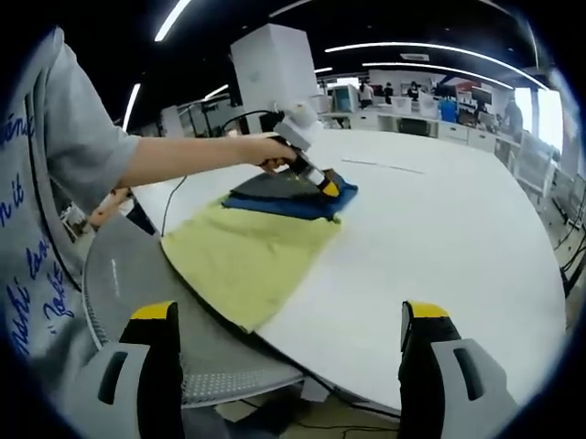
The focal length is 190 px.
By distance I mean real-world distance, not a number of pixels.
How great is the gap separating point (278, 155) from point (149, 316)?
0.29 m

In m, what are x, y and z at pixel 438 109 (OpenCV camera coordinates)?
(1.785, -1.334, 1.527)

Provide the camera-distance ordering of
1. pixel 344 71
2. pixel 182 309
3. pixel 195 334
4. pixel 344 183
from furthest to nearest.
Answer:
1. pixel 344 71
2. pixel 344 183
3. pixel 182 309
4. pixel 195 334

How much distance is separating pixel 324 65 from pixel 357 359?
290.59 inches

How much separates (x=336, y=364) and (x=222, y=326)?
0.491ft

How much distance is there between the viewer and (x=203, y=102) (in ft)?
17.32

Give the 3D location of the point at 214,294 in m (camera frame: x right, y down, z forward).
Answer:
(-0.111, 0.112, 0.258)

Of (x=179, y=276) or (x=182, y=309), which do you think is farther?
(x=179, y=276)

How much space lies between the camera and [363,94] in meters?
3.59

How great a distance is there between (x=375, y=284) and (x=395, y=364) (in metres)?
0.11

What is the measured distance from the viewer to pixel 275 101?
2737 millimetres

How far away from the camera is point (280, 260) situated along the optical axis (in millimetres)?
298

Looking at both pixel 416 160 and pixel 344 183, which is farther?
pixel 416 160

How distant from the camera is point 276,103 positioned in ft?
8.75

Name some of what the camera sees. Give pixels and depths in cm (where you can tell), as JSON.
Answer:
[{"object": "grey mesh chair", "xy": [137, 274]}, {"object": "garment", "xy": [252, 251], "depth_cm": 32.8}]

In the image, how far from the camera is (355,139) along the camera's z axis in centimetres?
88.0

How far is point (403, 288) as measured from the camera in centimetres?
21.0

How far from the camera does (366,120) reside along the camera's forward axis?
2094 millimetres
